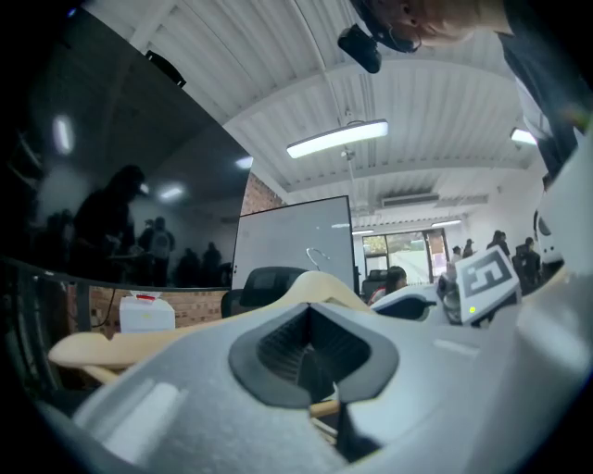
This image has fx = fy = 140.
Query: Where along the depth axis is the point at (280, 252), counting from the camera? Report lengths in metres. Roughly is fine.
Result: ~1.13 metres
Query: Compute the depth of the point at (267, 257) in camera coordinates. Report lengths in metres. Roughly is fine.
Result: ~1.17 metres
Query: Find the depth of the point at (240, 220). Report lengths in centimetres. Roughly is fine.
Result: ~142 centimetres
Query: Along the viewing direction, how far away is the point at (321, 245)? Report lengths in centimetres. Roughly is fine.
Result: ~101 centimetres
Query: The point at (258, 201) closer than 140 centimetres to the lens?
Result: no
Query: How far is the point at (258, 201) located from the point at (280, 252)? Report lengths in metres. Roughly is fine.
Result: ~1.01 metres
